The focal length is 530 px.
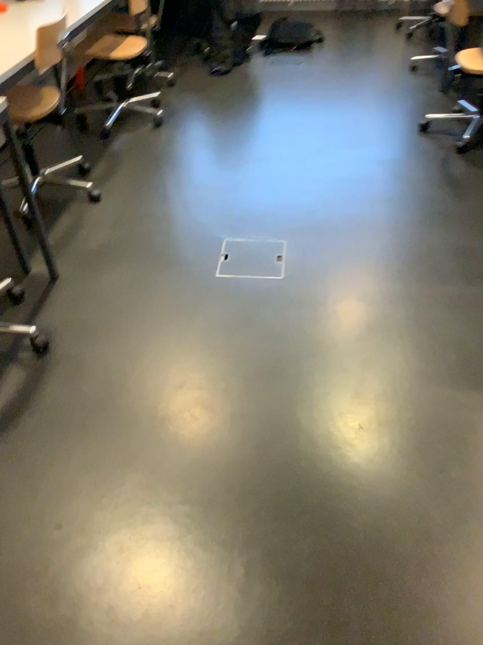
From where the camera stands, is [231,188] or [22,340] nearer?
[22,340]

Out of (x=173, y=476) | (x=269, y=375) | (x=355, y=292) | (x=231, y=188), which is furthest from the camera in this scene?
(x=231, y=188)

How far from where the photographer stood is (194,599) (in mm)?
1263

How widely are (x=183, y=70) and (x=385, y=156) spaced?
7.30 ft

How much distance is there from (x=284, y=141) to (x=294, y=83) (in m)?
1.08

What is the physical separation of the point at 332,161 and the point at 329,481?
203 cm

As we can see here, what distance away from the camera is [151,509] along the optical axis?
144cm

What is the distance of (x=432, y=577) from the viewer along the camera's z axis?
1284 millimetres

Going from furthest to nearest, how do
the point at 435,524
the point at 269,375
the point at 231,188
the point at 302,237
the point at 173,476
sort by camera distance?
the point at 231,188 > the point at 302,237 > the point at 269,375 > the point at 173,476 > the point at 435,524

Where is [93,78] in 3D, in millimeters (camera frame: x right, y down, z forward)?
(-1073, -1727, 3891)

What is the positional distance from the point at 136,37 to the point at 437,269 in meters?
2.75

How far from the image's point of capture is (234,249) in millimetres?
2373

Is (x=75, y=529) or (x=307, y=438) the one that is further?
(x=307, y=438)

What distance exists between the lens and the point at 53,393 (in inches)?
70.1

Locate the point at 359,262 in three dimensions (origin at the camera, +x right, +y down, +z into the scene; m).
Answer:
(0.51, -0.23, 2.27)

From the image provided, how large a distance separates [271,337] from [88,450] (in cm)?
74

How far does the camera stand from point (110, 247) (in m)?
2.43

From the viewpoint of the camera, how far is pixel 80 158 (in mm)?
3094

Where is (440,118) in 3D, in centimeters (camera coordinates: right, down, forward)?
(119, -118, 319)

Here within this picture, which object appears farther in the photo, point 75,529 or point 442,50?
point 442,50

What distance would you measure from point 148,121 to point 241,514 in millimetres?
2882

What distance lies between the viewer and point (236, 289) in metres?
2.16

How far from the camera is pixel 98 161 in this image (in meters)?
3.12
